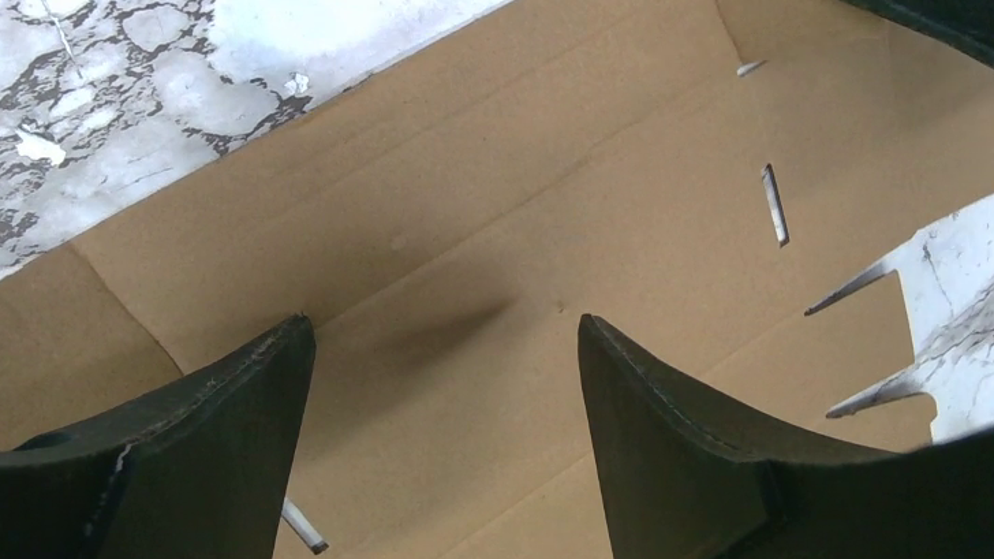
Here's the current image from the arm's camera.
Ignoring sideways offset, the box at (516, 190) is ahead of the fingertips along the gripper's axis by 3.5 centimeters.
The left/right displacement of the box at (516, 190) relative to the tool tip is 2.0 centimeters to the right.
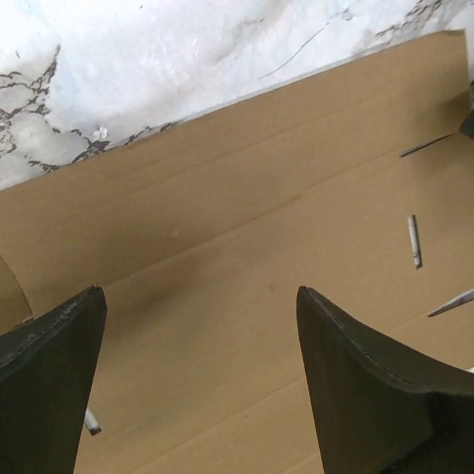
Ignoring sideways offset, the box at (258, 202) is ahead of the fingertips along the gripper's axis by 5.0 centimeters.
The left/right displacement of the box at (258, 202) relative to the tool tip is 2.4 centimeters to the right.
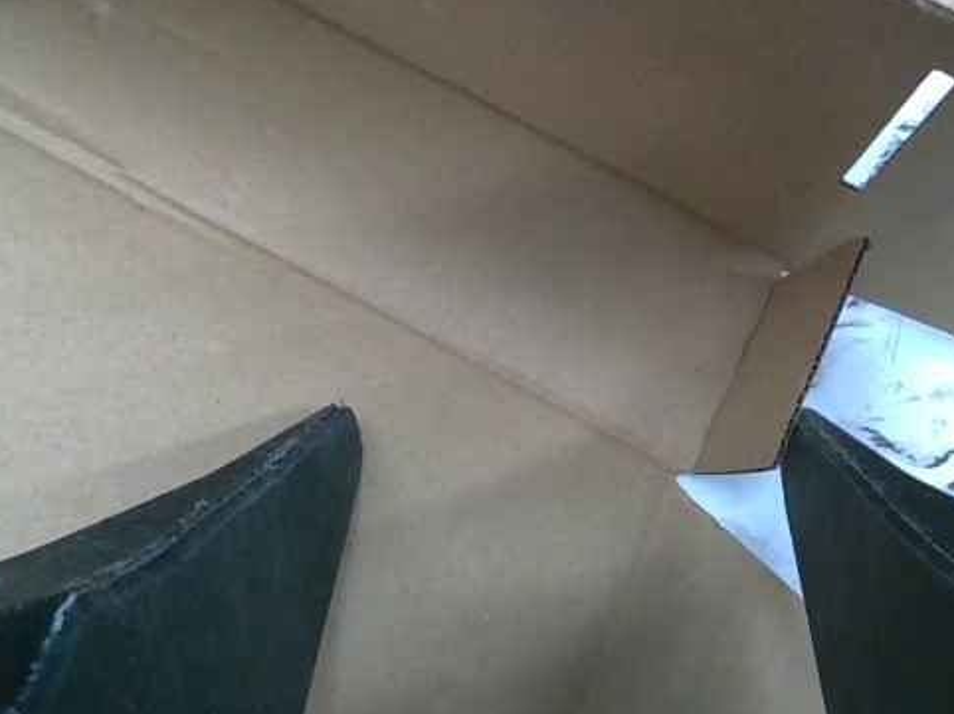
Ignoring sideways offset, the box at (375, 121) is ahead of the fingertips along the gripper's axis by 6.4 centimeters.
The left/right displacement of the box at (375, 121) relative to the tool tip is 4.0 centimeters to the left.
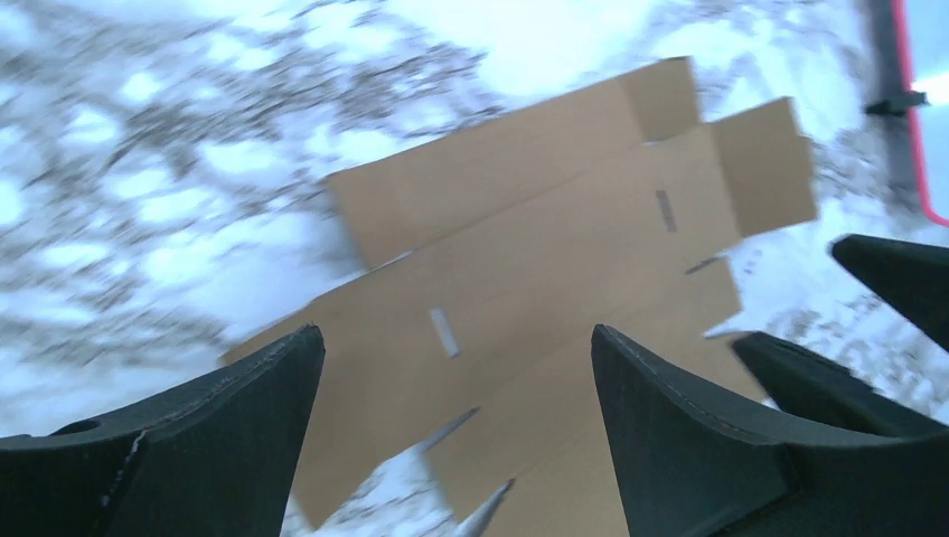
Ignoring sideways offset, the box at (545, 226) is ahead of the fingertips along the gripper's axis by 12.3 centimeters.
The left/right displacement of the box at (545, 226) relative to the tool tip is 4.7 centimeters to the right.
